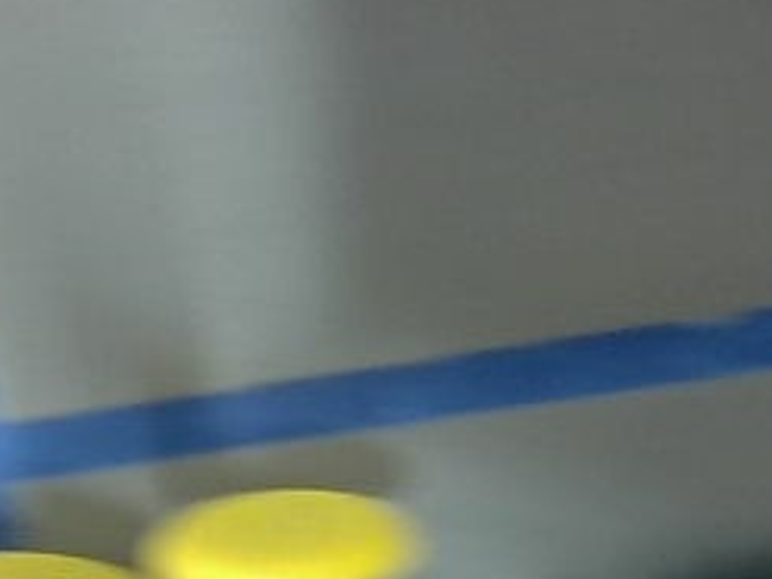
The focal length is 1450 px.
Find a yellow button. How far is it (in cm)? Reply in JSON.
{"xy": [279, 558], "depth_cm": 23.3}
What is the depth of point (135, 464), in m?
0.240
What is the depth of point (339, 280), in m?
0.232
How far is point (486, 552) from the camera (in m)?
0.242
